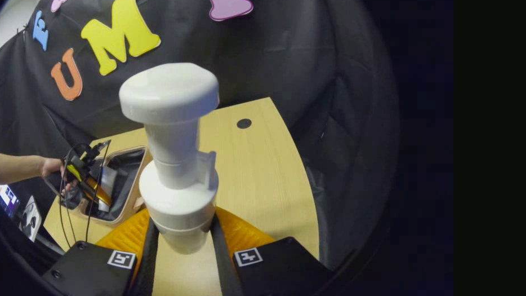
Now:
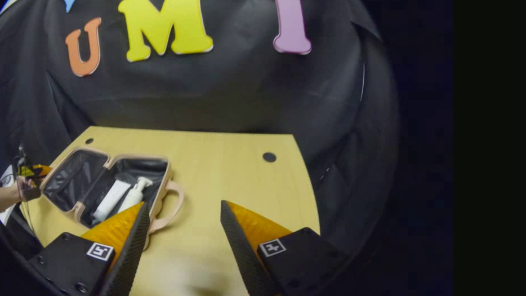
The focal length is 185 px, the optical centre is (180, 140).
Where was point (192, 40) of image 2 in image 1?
[143, 42]
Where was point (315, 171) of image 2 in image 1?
[313, 128]
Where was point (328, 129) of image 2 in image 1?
[304, 83]
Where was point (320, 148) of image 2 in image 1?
[304, 102]
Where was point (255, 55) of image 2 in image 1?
[197, 34]
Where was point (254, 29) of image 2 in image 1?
[188, 11]
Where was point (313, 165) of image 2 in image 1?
[306, 123]
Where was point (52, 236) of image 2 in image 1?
[75, 236]
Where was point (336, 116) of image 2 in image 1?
[307, 68]
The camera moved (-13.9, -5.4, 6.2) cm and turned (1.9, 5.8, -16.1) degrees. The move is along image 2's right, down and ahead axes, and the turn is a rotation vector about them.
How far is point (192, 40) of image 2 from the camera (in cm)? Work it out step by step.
In image 1: (143, 42)
Lens distortion: too large to triangulate
Depth by eye ≈ 59.2 cm
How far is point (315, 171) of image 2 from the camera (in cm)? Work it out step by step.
In image 1: (313, 128)
Lens distortion: too large to triangulate
Depth by eye ≈ 80.5 cm
